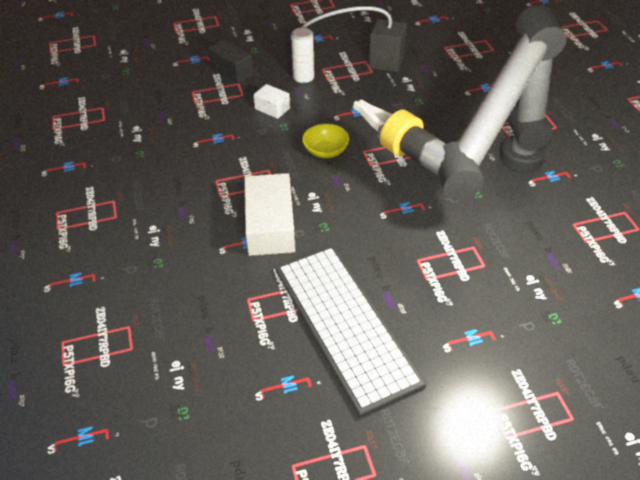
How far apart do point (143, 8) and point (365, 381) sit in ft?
4.655

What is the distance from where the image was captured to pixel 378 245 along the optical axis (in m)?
1.437

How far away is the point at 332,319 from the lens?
1297mm

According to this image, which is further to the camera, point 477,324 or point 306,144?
point 306,144

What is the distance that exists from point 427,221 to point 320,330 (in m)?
0.366

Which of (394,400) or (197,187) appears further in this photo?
(197,187)

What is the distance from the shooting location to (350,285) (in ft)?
4.416

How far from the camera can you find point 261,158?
1.623 metres

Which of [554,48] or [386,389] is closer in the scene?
[386,389]

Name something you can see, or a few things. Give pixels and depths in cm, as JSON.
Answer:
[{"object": "box", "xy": [269, 214], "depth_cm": 140.8}, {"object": "keyboard", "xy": [349, 331], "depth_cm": 127.4}]

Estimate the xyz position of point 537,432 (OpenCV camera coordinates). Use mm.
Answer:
(359, 318, 1154)

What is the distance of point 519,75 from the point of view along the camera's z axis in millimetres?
1318

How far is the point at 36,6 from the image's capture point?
2.102 m

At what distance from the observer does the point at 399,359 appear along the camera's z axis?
4.045 ft

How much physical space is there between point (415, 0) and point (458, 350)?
123.7cm

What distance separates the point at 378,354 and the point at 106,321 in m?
0.514

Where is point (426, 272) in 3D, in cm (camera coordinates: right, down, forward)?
(21.1, 6.4, 138.7)

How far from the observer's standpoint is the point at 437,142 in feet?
4.330
